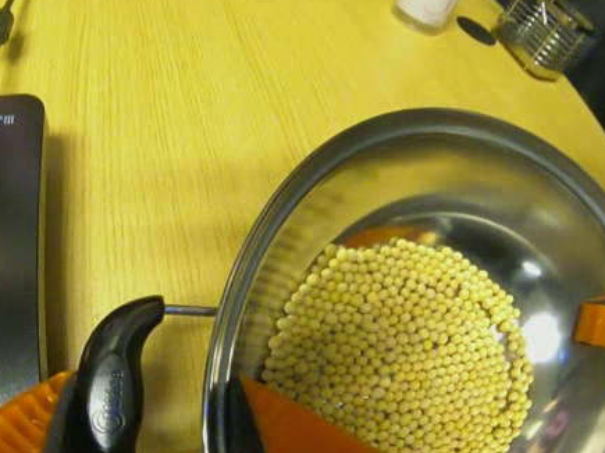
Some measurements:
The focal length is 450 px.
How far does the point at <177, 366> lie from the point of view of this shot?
About 183mm.
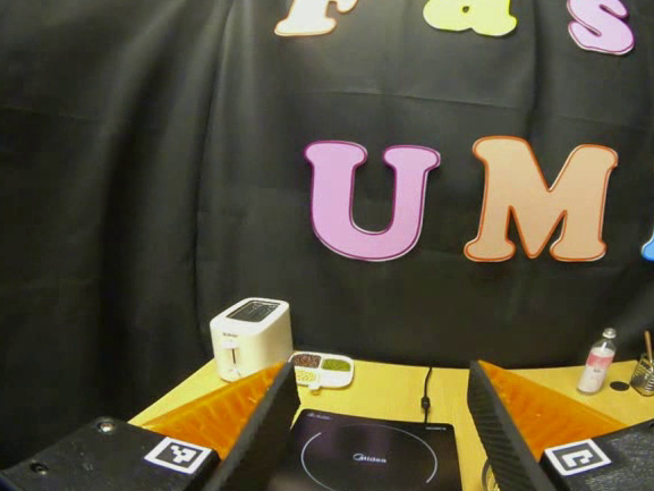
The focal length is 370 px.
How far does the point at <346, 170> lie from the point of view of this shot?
About 809mm.
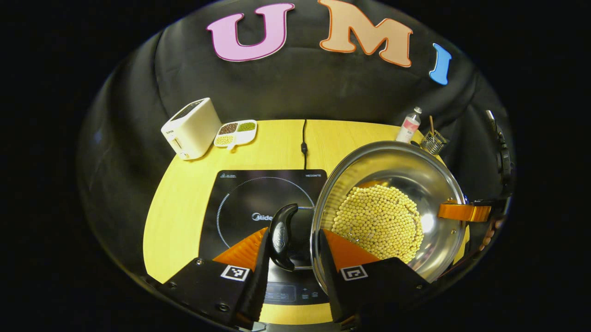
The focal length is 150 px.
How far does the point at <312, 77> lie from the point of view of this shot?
About 403mm.
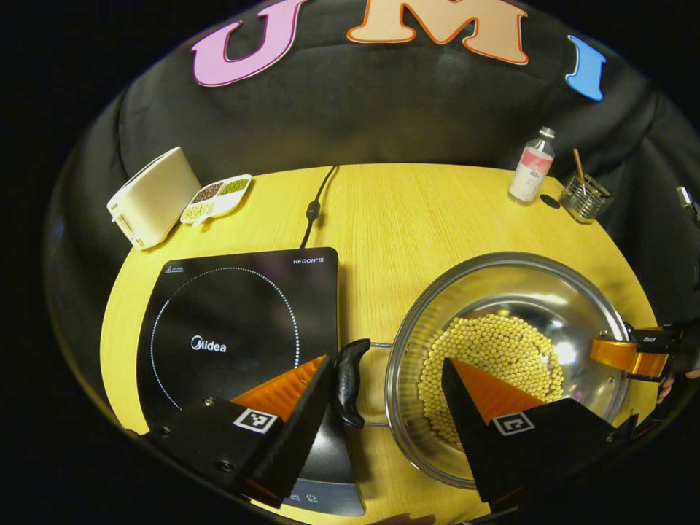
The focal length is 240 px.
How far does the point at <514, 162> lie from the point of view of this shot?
About 416mm.
